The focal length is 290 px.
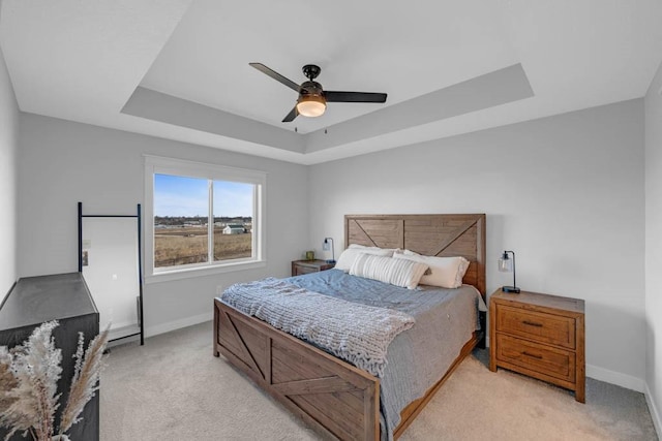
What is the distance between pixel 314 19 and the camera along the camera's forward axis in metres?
1.87

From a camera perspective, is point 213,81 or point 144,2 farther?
point 213,81

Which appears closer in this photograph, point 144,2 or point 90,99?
point 144,2

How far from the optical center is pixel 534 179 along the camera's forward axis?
291 centimetres

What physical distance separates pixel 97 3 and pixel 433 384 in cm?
304

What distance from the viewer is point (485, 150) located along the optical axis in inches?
127

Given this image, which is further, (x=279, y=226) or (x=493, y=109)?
(x=279, y=226)

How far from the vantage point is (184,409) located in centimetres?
217

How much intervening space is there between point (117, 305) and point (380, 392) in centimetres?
313

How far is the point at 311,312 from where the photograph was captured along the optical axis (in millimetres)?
2195

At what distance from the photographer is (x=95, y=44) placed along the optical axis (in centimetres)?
169

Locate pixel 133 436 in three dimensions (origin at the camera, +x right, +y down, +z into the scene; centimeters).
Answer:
(-131, 143, 190)

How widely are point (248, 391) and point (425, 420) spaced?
54.8 inches

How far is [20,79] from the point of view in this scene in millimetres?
2072

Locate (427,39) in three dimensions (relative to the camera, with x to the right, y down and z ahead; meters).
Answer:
(0.70, -1.31, 2.09)

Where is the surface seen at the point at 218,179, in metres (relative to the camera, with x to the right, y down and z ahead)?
(-1.60, -0.59, 4.10)

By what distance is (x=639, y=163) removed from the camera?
94.1 inches

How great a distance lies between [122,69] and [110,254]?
2125 mm

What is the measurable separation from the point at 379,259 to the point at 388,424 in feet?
6.52

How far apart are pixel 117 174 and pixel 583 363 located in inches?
188

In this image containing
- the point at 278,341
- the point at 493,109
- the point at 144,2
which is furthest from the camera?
the point at 493,109

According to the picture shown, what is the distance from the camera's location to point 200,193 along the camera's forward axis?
4.04 m

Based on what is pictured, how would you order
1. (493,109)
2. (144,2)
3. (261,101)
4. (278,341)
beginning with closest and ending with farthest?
(144,2)
(278,341)
(493,109)
(261,101)
